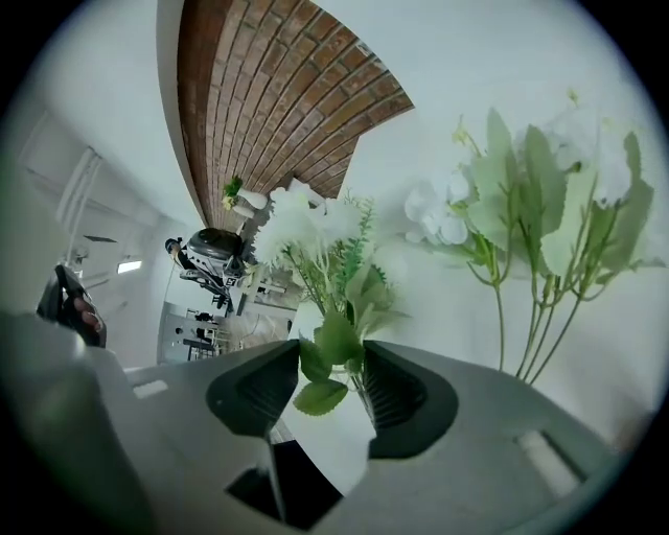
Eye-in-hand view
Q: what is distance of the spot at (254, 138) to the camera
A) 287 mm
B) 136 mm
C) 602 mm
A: C
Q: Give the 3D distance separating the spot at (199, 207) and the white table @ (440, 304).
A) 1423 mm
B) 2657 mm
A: B
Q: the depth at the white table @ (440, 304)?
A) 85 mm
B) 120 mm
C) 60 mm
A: B
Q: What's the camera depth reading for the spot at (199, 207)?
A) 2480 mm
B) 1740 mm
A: B
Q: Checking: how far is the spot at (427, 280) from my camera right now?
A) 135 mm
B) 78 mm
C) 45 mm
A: A
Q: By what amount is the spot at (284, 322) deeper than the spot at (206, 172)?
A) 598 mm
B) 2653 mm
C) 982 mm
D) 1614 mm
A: C
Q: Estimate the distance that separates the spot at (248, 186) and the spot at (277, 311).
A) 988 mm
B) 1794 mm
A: A
